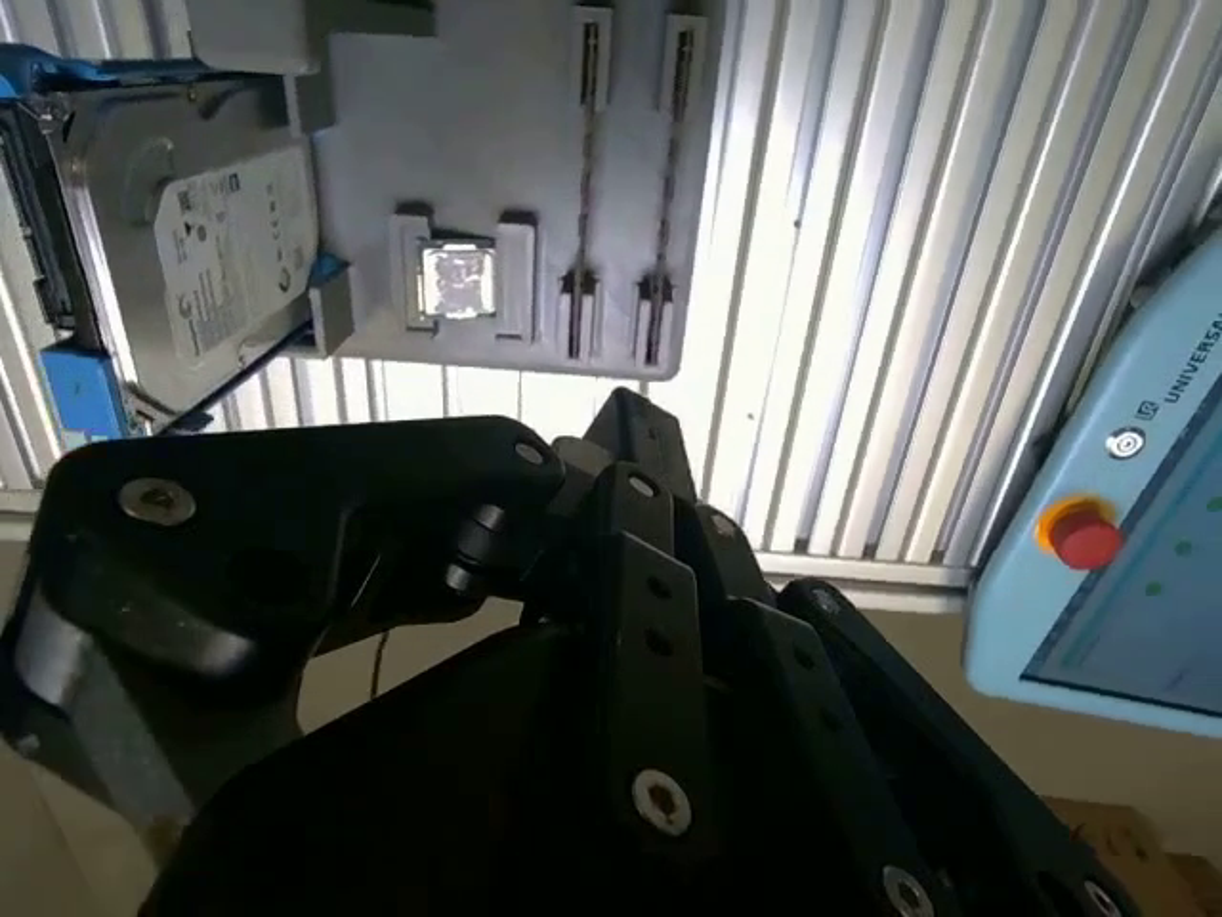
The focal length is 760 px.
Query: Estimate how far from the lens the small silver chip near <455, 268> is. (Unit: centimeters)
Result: The small silver chip near <455, 268> sits about 34.1 cm away.
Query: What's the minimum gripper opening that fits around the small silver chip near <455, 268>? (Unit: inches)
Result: Somewhere near 1.3 in.
